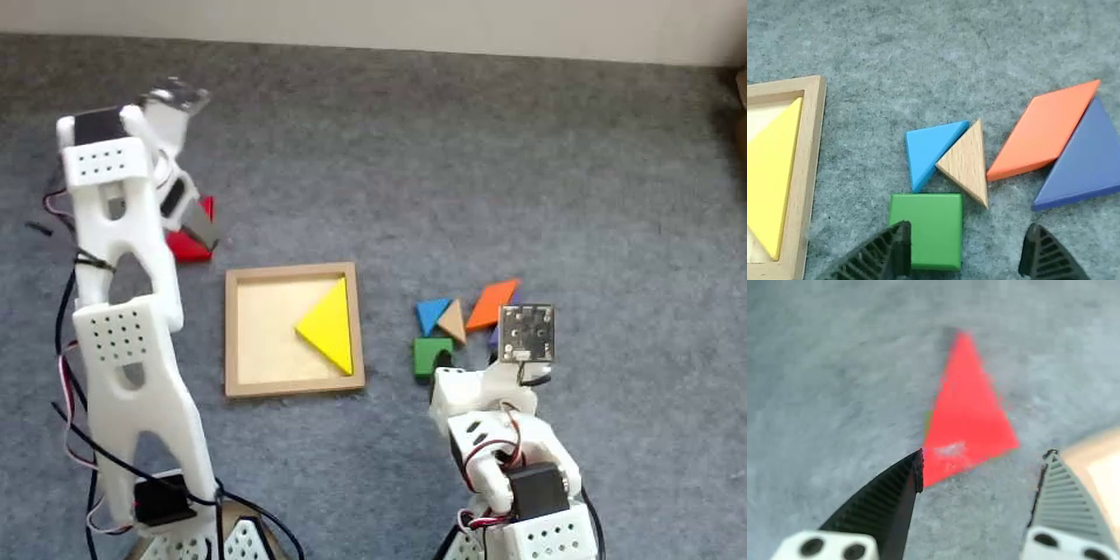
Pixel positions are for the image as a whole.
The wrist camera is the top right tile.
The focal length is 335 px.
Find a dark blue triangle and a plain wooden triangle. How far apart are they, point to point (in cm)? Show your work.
Dark blue triangle: at (1087, 167), depth ~ 14.9 cm
Plain wooden triangle: at (968, 167), depth ~ 16.1 cm
Difference in the image plane ~ 5.1 cm
Depth difference = 16.1 - 14.9 = 1.2 cm
Straight-line distance = sqrt(difference in the image plane**2 + depth difference**2) = sqrt(5.1**2 + 1.2**2) = 5.2 cm
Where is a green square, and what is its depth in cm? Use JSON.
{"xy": [926, 231], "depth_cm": 15.4}
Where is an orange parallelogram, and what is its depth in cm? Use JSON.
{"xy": [1042, 139], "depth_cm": 16.0}
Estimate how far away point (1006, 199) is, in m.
0.16
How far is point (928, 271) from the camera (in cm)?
15.5
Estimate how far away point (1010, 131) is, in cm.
17.5
